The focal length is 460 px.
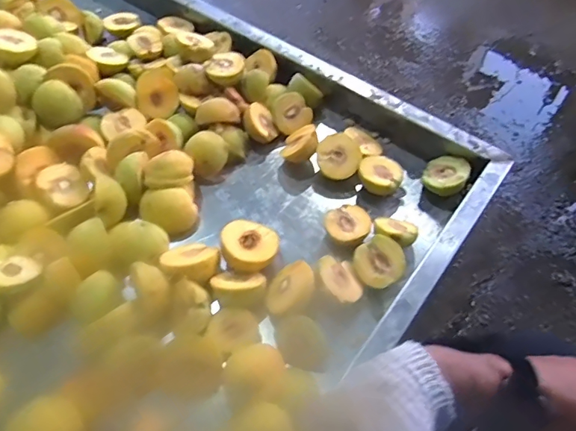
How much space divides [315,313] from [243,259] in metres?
0.10

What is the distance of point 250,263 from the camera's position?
0.50m

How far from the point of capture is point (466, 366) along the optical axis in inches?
12.40

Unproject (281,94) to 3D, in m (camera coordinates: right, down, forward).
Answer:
(-0.009, -0.180, 0.681)

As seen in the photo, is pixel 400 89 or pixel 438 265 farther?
pixel 400 89

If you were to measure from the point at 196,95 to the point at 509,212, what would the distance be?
0.81 metres

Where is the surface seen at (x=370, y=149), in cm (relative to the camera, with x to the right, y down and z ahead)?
(11.5, -9.1, 62.5)

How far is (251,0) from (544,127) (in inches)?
51.35

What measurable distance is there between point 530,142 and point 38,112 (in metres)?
1.21

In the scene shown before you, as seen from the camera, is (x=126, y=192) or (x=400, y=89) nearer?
(x=126, y=192)

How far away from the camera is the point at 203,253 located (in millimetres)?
507

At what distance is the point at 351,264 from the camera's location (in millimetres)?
523

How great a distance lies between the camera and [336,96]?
27.76 inches

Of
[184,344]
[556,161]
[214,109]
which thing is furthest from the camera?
[556,161]

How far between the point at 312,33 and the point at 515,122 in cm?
82.3

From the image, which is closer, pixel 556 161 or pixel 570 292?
pixel 570 292

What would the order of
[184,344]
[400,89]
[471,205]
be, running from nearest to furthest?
[184,344] → [471,205] → [400,89]

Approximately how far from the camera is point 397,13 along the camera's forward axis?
1.63 metres

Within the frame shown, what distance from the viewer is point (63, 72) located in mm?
646

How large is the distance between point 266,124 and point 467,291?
60.7 cm

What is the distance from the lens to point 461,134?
1.987 ft

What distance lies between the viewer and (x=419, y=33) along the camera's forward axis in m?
1.55

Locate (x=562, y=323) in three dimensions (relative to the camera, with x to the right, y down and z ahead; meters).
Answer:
(0.580, 0.229, 0.933)
